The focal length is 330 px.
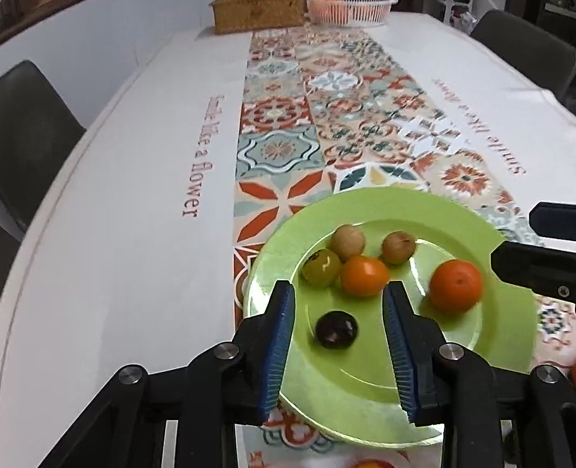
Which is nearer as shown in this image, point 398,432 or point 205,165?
point 398,432

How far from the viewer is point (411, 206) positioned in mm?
274

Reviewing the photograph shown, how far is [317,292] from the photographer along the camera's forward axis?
24.3cm

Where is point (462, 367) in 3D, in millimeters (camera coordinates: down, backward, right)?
(34, -67, 41)

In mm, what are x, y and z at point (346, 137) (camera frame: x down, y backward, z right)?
(-118, -384, 70)

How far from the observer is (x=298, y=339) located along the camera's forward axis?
0.704ft

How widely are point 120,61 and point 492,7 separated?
211.4 centimetres

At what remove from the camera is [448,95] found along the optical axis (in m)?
0.449

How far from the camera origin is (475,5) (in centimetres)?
143.9

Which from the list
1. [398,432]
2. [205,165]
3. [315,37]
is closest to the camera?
[398,432]

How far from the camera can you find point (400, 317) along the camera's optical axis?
94 millimetres

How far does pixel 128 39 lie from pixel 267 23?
3.813 ft

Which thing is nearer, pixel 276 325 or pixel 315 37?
pixel 276 325

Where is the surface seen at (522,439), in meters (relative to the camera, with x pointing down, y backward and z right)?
(0.050, -0.051, 0.051)

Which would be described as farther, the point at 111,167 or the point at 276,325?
the point at 111,167

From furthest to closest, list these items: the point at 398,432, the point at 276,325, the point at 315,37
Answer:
1. the point at 315,37
2. the point at 398,432
3. the point at 276,325

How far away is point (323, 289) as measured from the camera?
0.802ft

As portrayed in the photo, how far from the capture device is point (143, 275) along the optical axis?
278 millimetres

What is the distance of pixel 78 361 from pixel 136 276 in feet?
0.321

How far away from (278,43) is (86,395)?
746 millimetres

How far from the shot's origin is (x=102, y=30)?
116.6 cm

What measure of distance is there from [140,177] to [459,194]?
14.47 inches

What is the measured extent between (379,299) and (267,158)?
0.696 feet
